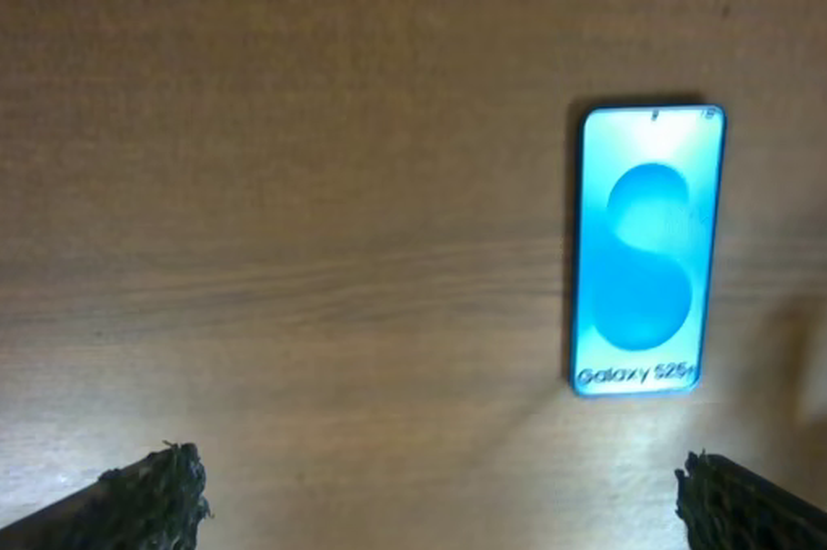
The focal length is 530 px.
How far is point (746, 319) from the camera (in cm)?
30.5
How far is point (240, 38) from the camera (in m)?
0.244
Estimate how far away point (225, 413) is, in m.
0.293
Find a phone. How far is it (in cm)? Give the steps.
Position in the image: (649, 146)
Edge pixels: (643, 392), (653, 108)
Apparent size = √((653 - 643)² + (392 - 108)²) = 284 px
True size ≈ 15.6 cm
Distance = focal length × true size / apparent size = 530 × 15.6 / 284 = 29.1 cm
